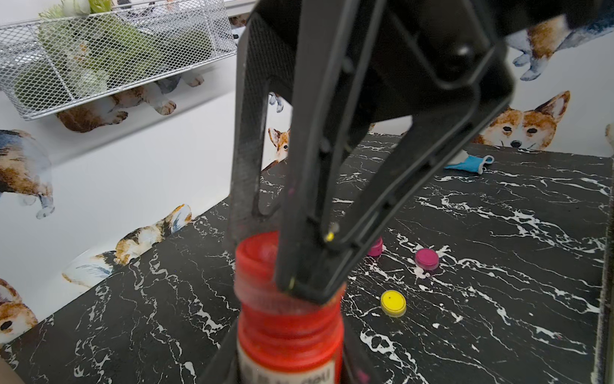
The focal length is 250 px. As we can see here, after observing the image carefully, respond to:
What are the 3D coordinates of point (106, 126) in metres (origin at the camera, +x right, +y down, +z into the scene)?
(-0.437, -0.134, 0.516)

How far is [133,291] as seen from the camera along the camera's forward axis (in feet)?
1.59

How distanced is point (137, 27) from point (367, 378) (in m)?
0.56

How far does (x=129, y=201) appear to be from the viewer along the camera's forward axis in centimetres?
57.6

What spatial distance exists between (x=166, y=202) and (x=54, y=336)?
12.32 inches

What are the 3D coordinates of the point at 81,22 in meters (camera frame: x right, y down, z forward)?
(-0.347, -0.243, 0.360)

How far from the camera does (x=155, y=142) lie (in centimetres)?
59.0

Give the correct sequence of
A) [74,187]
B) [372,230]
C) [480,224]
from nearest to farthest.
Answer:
1. [372,230]
2. [480,224]
3. [74,187]

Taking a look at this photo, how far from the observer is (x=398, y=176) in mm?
66

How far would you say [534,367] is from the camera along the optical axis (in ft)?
0.94

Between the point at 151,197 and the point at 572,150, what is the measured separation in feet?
3.34

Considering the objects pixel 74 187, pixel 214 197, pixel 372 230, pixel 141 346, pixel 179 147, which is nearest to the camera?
pixel 372 230

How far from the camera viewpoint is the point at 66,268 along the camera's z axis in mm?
514

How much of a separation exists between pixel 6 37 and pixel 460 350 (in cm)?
71.6

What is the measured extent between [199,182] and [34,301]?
15.98 inches

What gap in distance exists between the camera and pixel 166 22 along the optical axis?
0.46 meters

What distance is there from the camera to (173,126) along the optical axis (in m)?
0.61

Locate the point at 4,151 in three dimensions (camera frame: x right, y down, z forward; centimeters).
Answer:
(-54.4, -6.7, 41.5)

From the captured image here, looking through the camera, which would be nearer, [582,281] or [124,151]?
[582,281]

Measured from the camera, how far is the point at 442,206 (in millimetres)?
512

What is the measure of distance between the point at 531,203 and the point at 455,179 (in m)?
0.13

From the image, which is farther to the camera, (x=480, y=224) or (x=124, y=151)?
(x=124, y=151)
